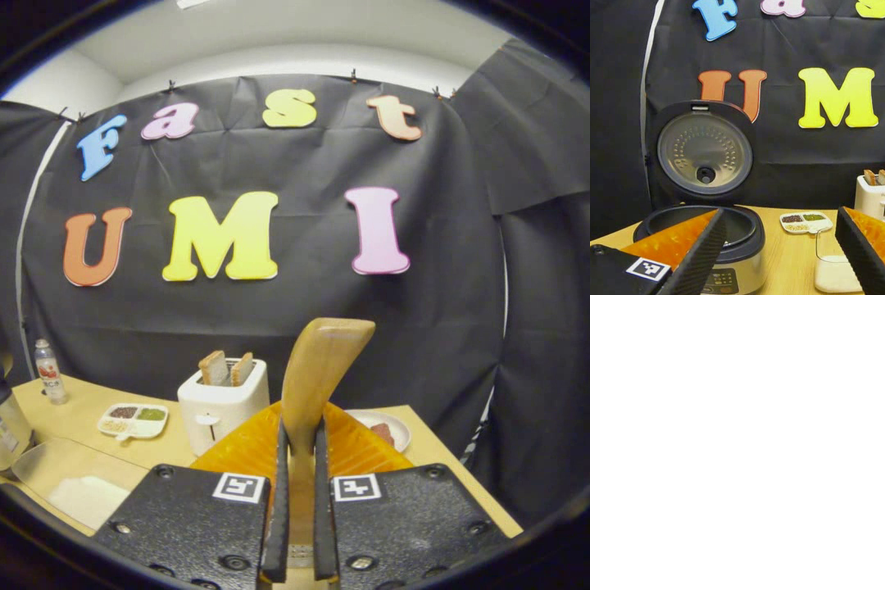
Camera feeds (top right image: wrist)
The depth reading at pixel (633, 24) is 951 mm.
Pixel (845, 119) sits 963 mm from the camera.
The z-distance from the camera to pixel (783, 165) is 1031 mm.
